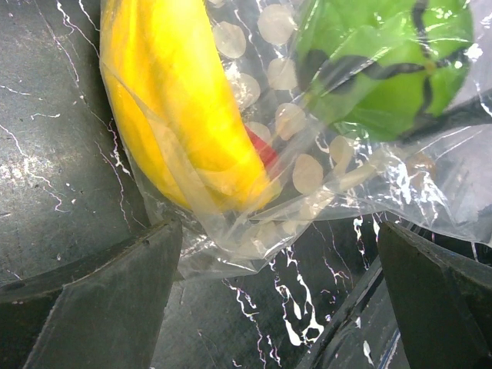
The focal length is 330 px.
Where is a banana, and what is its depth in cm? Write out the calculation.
Pixel: (187, 137)
Edges: (119, 130), (229, 85)
Size in the image = √((229 - 119)² + (130 - 85)²) = 119 px
Real size ≈ 6.4 cm
Depth = focal length · real size / size in the image = 330 · 6.4 / 119 = 17.7 cm
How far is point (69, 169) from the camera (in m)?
0.175
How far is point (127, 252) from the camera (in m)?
0.101
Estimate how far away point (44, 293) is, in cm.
6.7
